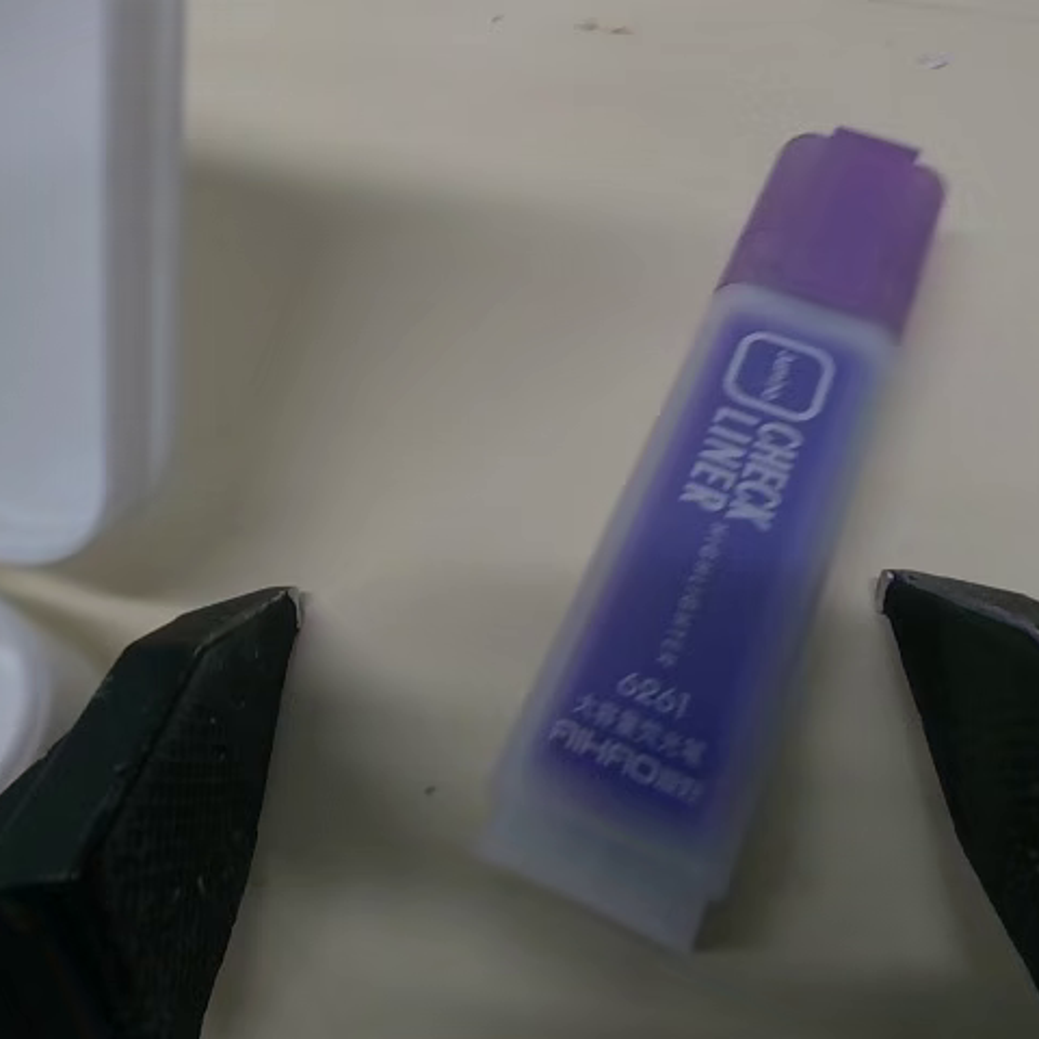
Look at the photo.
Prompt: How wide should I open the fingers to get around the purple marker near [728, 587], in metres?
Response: 0.024 metres.

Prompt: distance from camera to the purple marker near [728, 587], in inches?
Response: 3.4 inches.

